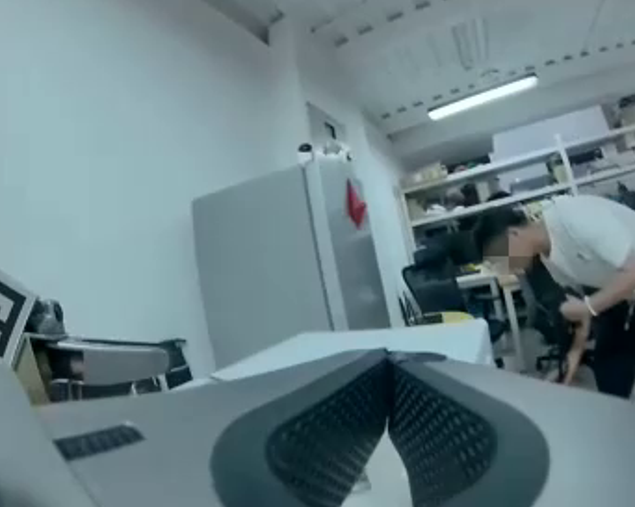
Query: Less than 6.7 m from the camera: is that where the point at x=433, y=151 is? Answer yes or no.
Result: Yes.
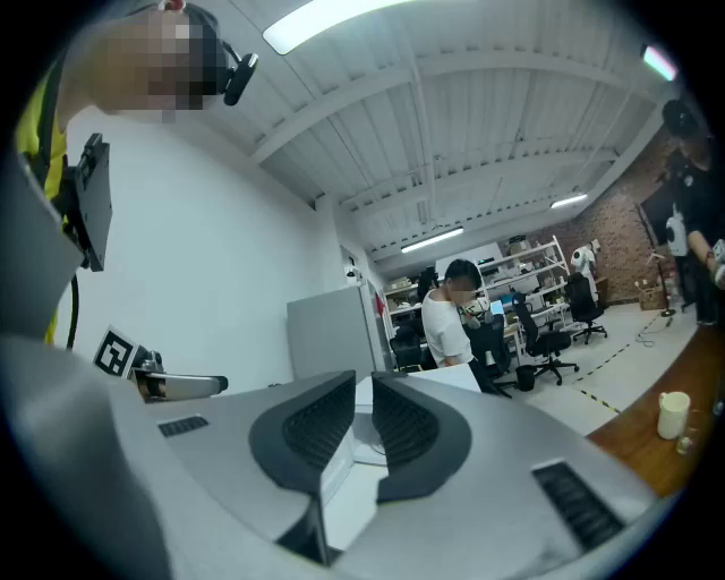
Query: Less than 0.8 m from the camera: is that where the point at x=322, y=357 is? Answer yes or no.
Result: No.
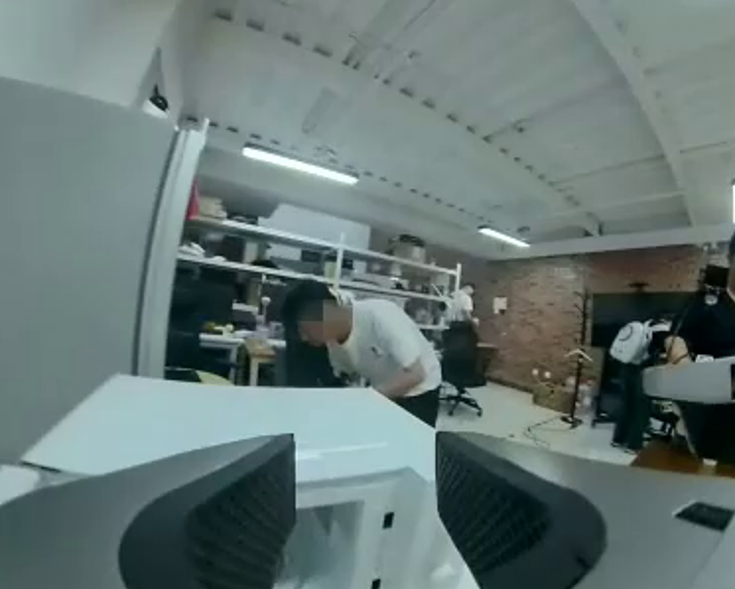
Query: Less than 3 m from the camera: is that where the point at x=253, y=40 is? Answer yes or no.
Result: Yes.
